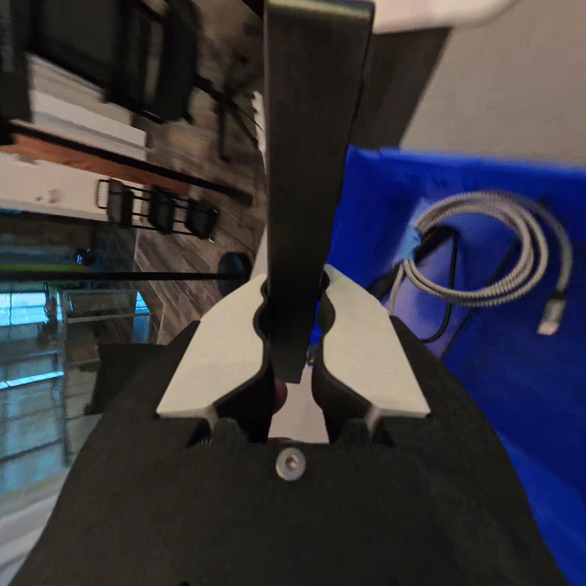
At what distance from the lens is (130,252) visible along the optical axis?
12.482ft

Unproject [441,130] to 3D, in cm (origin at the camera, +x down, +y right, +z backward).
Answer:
(-16.9, 15.4, -25.6)

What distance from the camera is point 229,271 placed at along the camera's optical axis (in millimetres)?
1862

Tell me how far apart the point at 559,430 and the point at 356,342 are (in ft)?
0.847

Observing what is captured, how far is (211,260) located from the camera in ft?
7.133

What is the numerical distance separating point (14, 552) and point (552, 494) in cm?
538.5

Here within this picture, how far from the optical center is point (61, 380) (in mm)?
4043

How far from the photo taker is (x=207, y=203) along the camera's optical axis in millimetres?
2157

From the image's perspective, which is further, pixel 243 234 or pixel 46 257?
pixel 46 257

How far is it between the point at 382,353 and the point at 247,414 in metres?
0.045

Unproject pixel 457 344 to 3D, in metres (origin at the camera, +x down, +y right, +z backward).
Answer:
(0.053, 0.170, -0.255)

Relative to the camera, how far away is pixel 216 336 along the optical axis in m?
0.084

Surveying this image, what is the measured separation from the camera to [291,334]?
118mm

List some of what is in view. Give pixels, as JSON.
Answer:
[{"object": "braided cable", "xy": [494, 250]}]

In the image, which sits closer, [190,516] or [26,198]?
[190,516]

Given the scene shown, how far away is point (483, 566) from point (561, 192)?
0.200 m

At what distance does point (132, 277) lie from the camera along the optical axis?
137.8 cm
